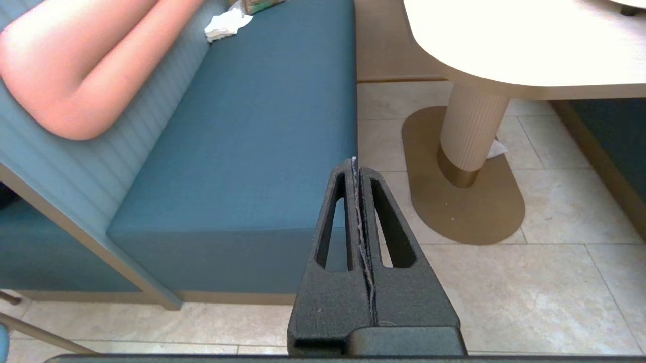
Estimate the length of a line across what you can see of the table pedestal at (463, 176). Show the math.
Physical size ≈ 48.1 cm
Edge pixels: (452, 92), (473, 243)
Apparent size = √((473 − 452)² + (243 − 92)²) = 152 px
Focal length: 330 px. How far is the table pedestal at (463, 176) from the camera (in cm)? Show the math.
Distance = focal length × physical size / apparent size = 330 × 48.1 / 152 = 104.4 cm
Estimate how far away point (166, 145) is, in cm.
79.1
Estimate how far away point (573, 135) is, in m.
1.29
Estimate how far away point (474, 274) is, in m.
0.97
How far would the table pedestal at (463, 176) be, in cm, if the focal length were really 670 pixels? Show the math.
Distance = focal length × physical size / apparent size = 670 × 48.1 / 152 = 212.0 cm
